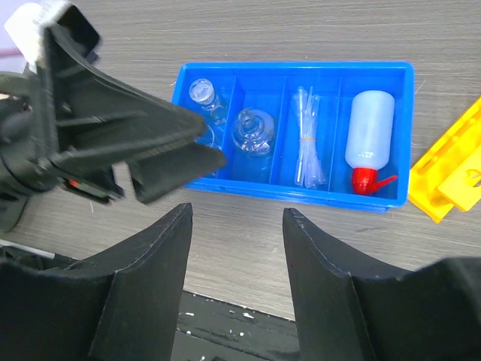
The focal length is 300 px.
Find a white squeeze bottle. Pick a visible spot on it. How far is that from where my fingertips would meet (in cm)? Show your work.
Where the fingertips would meet: at (236, 215), depth ≈ 14.9 cm
White squeeze bottle: at (368, 147), depth ≈ 40.2 cm
Forward = object depth − fingertip depth = 40.2 − 14.9 = 25.3 cm
Right of the fingertips ≈ 17.7 cm
Down from the fingertips ≈ -6.4 cm
Total distance = √(forward² + right² + down²) = √(25.3² + 17.7² + (-6.4)²) = 31.5 cm
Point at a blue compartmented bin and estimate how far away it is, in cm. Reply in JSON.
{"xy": [263, 86], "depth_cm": 49.0}
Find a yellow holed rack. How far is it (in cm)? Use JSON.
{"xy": [455, 188], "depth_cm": 33.6}
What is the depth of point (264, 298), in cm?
44.5
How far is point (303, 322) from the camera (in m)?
0.10
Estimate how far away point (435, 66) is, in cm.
46.2
